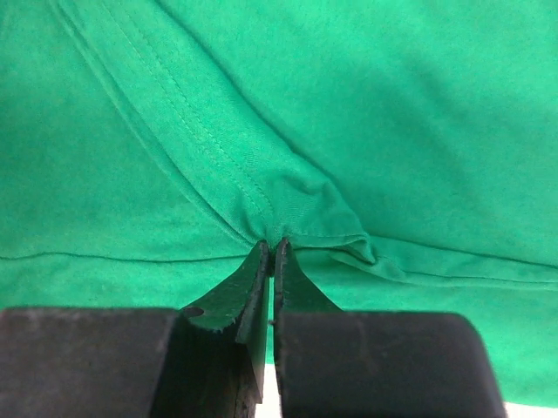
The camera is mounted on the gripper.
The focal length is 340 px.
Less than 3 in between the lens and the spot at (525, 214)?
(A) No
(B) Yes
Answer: A
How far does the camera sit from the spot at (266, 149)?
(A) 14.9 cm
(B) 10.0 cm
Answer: A
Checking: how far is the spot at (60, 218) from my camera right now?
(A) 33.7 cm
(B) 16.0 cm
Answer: B
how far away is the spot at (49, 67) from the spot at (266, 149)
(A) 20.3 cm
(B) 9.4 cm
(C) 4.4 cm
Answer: B
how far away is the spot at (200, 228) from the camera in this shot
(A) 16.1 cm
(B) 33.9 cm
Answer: A
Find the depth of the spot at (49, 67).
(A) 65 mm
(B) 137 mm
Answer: B
